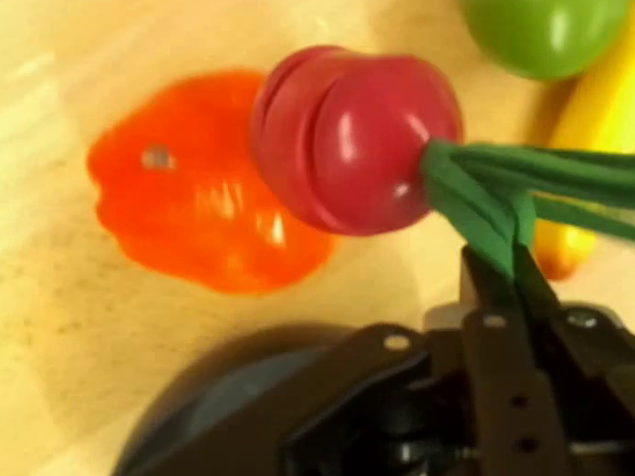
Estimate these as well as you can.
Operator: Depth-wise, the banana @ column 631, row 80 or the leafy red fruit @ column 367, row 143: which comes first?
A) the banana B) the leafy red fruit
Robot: B
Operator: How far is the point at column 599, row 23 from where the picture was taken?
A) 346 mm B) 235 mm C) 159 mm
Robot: B
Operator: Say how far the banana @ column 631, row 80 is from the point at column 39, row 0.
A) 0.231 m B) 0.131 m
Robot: A
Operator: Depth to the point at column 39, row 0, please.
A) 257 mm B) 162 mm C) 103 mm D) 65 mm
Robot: A
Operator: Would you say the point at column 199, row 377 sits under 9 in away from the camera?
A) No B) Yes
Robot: A
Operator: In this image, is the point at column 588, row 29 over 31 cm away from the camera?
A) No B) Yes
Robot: A
